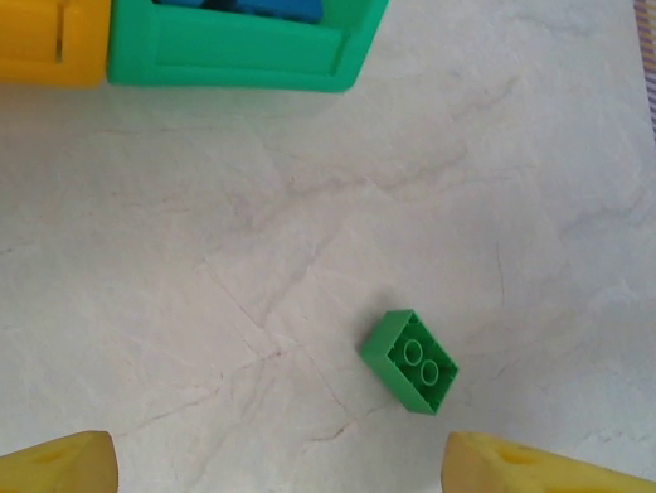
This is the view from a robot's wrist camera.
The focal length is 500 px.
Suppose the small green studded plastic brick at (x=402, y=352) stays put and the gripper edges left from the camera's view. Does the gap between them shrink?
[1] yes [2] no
2
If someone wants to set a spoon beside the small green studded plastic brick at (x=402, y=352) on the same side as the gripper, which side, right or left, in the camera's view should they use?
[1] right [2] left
2
